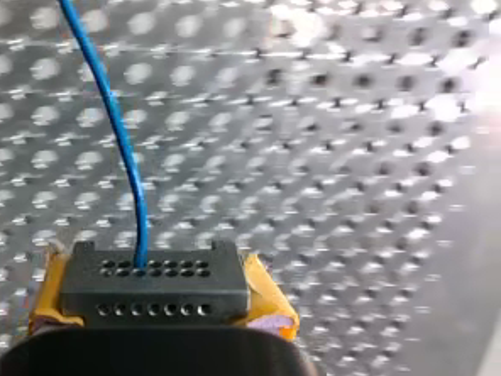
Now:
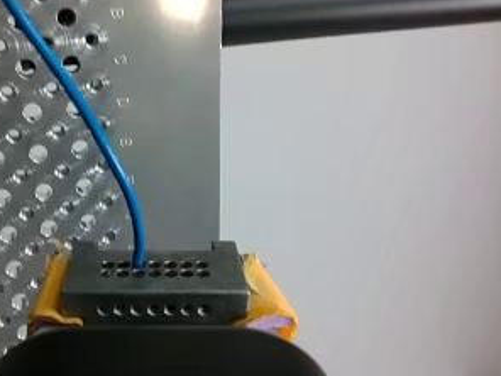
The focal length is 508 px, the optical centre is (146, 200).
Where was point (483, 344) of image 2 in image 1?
out of view
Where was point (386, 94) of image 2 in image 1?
out of view
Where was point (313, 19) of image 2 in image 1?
out of view
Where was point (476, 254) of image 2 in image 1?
out of view
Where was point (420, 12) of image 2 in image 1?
out of view
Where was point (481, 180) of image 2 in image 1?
out of view
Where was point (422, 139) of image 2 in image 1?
out of view
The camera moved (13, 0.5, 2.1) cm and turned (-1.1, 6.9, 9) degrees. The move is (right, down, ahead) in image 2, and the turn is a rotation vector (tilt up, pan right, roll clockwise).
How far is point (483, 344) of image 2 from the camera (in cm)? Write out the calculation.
Match in image 1: out of view, so can't triangulate
Depth by eye ≈ 134.8 cm
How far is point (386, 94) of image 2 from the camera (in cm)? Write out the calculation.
Match in image 1: out of view, so can't triangulate
Depth by eye ≈ 84.6 cm
